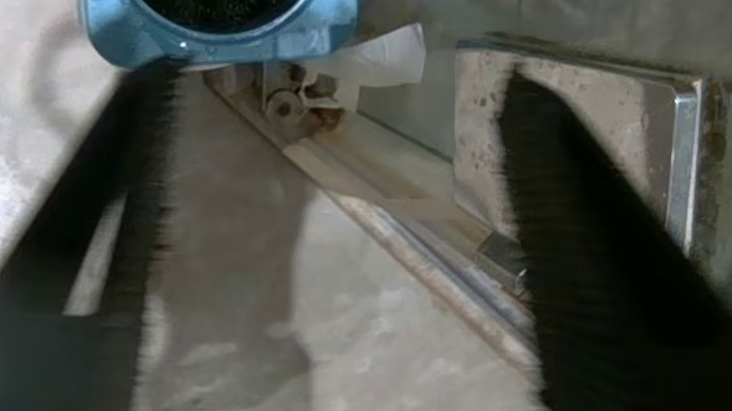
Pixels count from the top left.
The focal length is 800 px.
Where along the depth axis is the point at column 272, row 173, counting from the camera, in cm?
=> The camera is 47.9cm from the point at column 272, row 173.
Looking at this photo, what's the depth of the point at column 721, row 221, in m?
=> The camera is 0.192m from the point at column 721, row 221.
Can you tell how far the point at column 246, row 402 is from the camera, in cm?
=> Looks like 51.4cm.
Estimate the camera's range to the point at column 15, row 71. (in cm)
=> I'd say 39.6cm.
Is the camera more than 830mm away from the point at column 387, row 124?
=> Nope.
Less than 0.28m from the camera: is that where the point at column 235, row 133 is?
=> Nope.
